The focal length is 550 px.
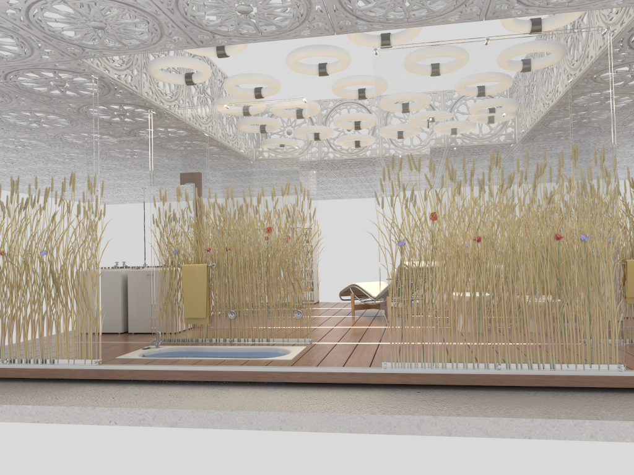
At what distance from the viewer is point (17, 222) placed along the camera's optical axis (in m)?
5.00

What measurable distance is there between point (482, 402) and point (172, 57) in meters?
4.58

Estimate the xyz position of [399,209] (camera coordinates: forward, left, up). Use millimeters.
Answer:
(4398, -657, 226)

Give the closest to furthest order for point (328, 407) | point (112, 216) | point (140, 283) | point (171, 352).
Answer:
point (328, 407)
point (171, 352)
point (140, 283)
point (112, 216)

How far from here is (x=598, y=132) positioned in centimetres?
415

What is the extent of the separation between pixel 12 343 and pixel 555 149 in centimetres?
492

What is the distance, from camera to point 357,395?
4231 millimetres

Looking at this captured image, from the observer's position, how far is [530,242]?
13.8 feet

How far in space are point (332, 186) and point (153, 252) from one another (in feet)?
30.1

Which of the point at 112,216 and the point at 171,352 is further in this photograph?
the point at 112,216

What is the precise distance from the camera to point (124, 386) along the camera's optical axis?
472cm

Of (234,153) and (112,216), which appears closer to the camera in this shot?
(234,153)

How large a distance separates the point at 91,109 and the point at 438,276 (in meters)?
3.35

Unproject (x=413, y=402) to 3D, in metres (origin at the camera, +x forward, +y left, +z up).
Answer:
(3.98, -0.70, -1.20)

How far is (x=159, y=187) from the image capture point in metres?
6.11

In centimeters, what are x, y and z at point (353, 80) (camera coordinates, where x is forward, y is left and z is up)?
(667, -44, 191)

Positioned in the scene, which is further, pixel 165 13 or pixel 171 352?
pixel 171 352

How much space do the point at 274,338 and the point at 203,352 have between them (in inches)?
29.6

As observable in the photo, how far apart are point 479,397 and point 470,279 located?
89 centimetres

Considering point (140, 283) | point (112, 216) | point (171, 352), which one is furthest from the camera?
point (112, 216)

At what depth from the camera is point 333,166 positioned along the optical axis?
11492 millimetres

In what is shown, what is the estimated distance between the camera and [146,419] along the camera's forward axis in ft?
13.2

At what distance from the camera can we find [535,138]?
13.9ft
